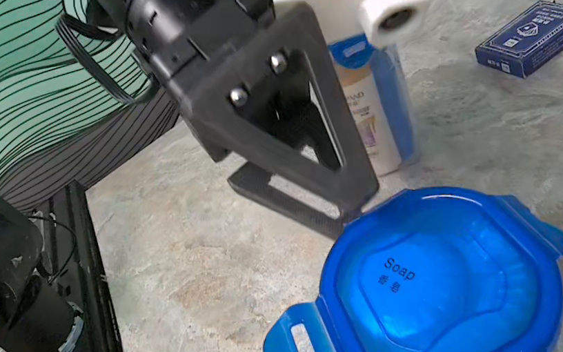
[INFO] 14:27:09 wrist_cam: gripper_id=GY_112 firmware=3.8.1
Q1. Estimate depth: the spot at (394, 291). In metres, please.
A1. It's about 0.18 meters away.

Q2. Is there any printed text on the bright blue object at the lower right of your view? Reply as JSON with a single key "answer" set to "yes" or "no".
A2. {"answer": "yes"}

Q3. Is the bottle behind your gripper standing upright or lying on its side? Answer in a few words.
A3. Standing upright.

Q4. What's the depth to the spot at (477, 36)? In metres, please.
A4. It's roughly 0.56 meters from the lens.

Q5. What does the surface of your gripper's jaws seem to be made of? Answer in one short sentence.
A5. The jaws seem to be made of black plastic.

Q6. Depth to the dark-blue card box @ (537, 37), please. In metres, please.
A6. It's 0.47 meters away.

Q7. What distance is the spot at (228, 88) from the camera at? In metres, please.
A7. Maybe 0.19 meters.

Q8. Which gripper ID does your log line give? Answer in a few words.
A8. GY_112

